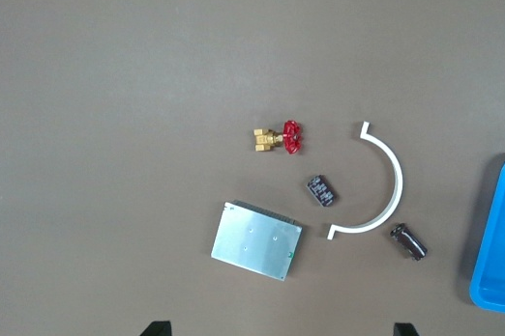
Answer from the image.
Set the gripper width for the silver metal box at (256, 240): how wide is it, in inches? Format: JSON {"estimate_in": 5.1}
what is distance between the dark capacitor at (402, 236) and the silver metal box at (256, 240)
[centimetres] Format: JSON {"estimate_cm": 23.7}
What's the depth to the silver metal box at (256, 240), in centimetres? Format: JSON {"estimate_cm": 61.2}
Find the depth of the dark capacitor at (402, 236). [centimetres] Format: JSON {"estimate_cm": 60.8}
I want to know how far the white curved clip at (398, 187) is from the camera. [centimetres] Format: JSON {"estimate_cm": 59.7}
